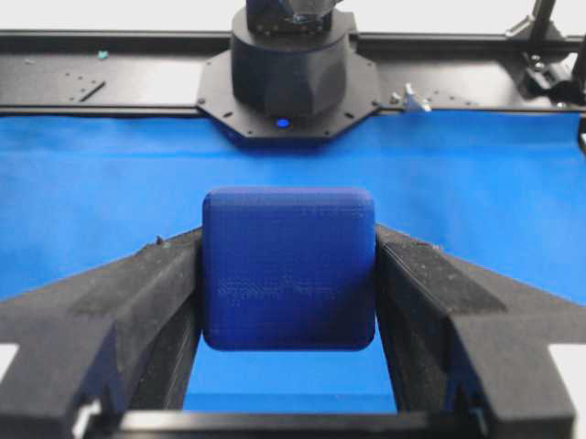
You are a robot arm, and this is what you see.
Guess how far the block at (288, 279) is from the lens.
About 14.3 cm from the camera.

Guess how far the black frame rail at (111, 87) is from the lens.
About 69.9 cm from the camera.

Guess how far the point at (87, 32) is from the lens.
About 76.1 cm from the camera.

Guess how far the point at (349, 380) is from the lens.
About 42.5 cm from the camera.

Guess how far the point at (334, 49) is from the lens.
About 58.7 cm from the camera.

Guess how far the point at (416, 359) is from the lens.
About 12.9 cm from the camera.

